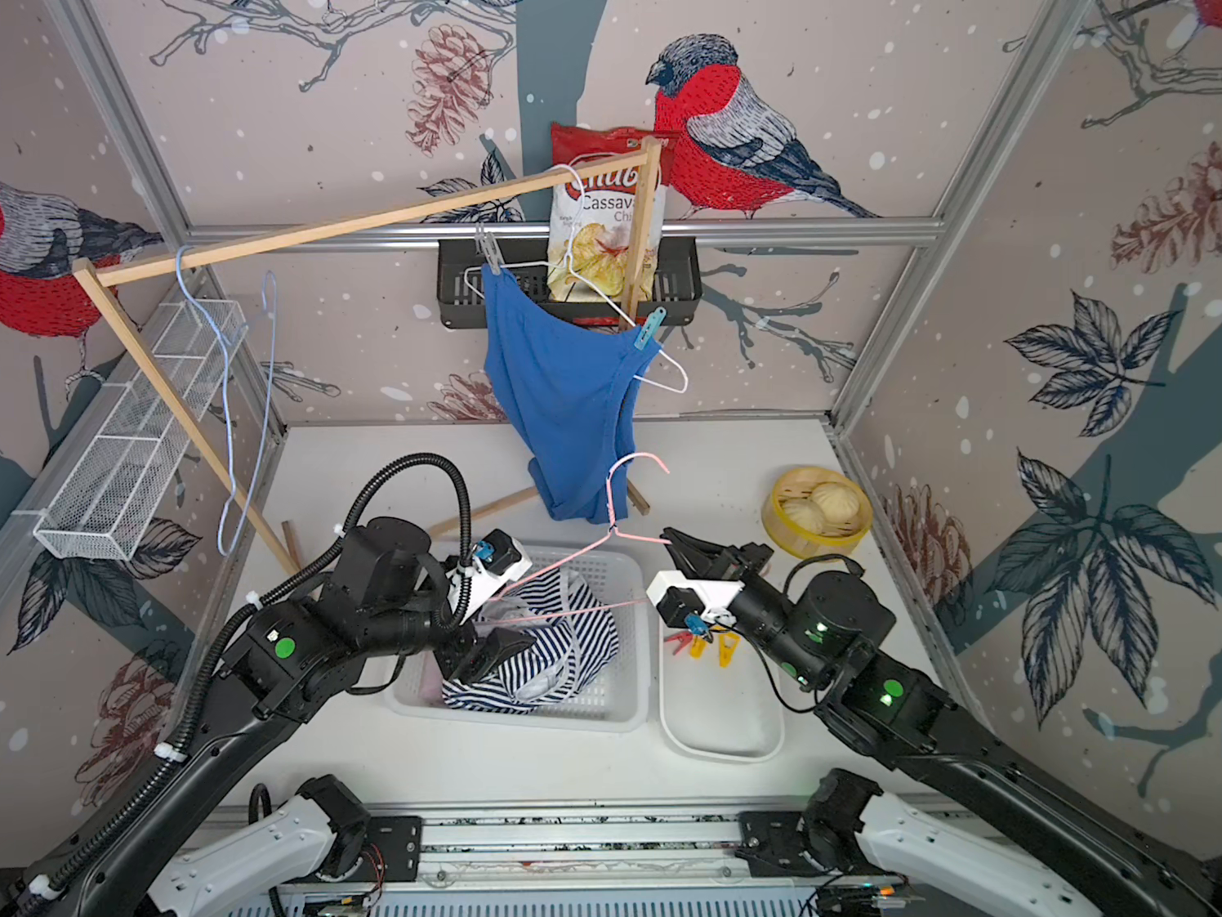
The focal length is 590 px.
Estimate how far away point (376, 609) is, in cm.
48.9
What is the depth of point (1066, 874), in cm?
45.1
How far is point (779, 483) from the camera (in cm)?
110.3
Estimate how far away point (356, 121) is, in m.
0.844
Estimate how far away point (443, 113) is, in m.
0.851
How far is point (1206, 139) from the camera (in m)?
0.591
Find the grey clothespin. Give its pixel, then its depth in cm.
(496, 261), 81.7 cm
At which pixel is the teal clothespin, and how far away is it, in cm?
(650, 325), 70.8 cm
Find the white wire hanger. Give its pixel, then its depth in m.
(568, 258), 0.915 m
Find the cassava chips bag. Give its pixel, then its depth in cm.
(593, 225), 87.1 cm
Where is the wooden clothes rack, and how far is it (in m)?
(92, 275), 0.530 m
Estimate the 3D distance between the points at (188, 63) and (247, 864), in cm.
94.7
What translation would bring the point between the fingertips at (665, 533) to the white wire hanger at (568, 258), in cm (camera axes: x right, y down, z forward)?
-9.1, -39.7, 24.8
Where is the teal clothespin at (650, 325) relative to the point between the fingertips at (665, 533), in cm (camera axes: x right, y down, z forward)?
-0.8, -24.3, 4.1
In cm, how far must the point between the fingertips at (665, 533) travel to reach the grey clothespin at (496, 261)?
43.6
